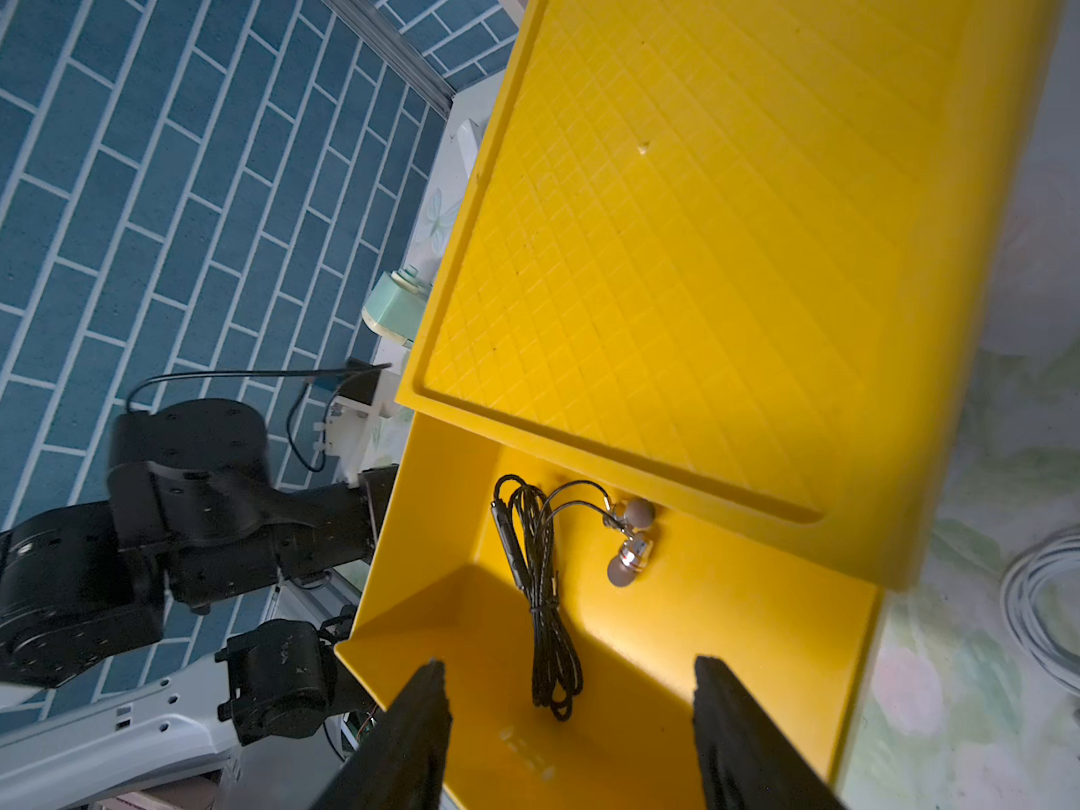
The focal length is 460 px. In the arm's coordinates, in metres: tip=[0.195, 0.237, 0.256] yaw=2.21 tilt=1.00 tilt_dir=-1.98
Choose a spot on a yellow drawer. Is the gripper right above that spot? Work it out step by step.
Yellow drawer: pixel (605, 701)
Where the gripper would land: (716, 648)
Gap right in the image ~ -0.048 m
Gap up in the image ~ -0.021 m
Image right, in the arm's axes = (cos(yaw), sin(yaw)) = (cos(2.21), sin(2.21)) = (-0.597, 0.803)
Image up, in the arm's axes = (-sin(yaw), cos(yaw)) = (-0.803, -0.597)
Move = gap right * image right + gap up * image up = -0.048 * (-0.597, 0.803) + (-0.021) * (-0.803, -0.597) = (0.046, -0.026) m
New position = tip + move = (0.195, 0.237) + (0.046, -0.026) = (0.241, 0.211) m
Distance to move = sqrt(0.046**2 + (-0.026)**2) = 0.053 m
Lined up (within 0.02 m)? 0.053 >= 0.02, so no
